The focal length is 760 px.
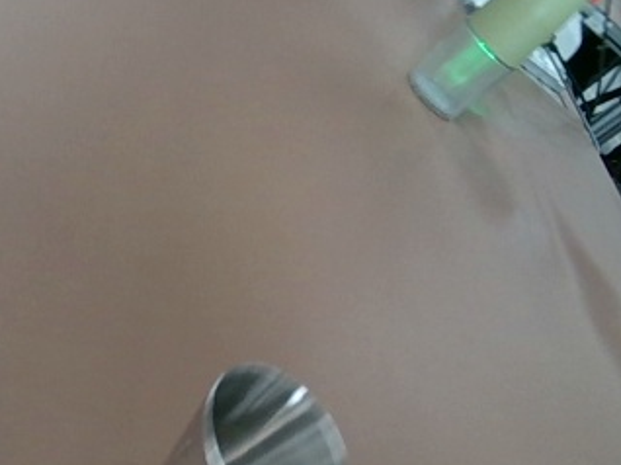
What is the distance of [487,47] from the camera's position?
78.4cm

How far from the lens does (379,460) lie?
421 millimetres

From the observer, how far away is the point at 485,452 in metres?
0.50

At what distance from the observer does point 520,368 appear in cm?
60.7

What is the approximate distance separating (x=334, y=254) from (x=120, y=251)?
0.590 feet

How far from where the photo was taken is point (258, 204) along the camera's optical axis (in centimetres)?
48.3

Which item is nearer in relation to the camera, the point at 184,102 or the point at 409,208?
the point at 184,102

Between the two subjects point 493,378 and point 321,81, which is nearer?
point 493,378

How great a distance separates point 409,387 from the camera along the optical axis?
48.2 cm

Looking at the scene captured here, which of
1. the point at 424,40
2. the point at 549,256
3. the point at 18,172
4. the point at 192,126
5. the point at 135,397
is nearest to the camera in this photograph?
the point at 135,397

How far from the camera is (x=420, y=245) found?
2.008ft

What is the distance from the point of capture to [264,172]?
508mm

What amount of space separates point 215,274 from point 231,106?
0.16 meters

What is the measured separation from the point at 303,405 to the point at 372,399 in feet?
0.78

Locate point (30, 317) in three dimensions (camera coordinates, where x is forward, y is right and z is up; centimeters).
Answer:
(30.6, -11.8, -3.6)

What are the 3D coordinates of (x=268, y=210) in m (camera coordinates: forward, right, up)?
(0.486, -0.028, 0.015)

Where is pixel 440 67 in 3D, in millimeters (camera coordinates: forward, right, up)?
(813, 132, 173)

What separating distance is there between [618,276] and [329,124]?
0.47m

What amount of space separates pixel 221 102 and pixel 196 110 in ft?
0.11

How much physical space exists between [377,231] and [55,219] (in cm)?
28.2

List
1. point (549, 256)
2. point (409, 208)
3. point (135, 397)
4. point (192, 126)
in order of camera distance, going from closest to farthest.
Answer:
point (135, 397) → point (192, 126) → point (409, 208) → point (549, 256)

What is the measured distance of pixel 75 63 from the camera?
0.43 metres

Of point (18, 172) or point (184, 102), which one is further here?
point (184, 102)
